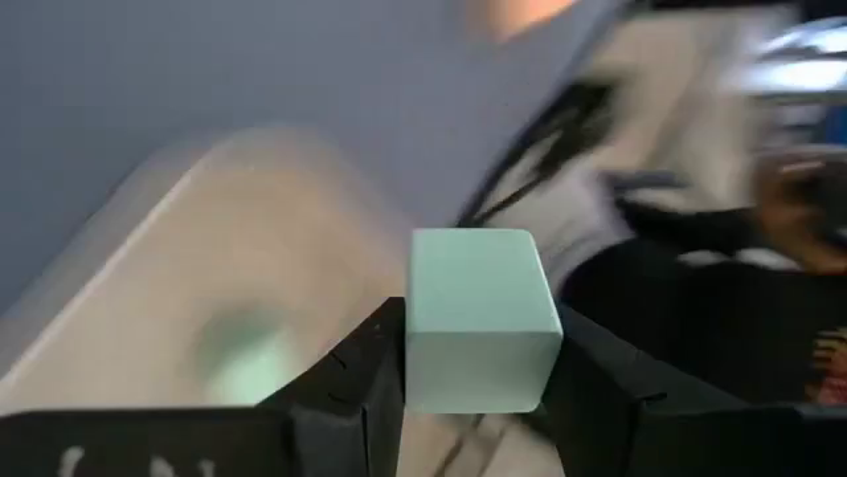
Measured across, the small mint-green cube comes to 1.1 inches.
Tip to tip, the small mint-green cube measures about 1.7 inches.
